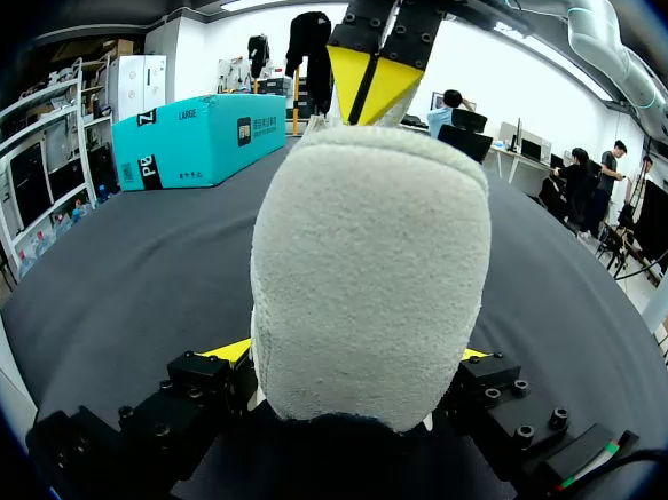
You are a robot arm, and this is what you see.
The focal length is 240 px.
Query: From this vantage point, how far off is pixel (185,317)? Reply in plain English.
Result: The camera is 0.143 m from pixel (185,317).
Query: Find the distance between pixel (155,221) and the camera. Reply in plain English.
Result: It's 0.259 m away.
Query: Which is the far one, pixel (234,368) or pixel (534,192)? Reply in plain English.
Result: Probably pixel (534,192).
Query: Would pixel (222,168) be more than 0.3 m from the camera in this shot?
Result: yes
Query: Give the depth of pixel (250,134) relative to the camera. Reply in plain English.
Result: About 0.445 m from the camera.
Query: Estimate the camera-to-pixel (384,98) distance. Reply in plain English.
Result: Somewhere near 0.086 m.
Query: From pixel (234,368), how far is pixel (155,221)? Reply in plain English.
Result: About 0.288 m, straight-line.
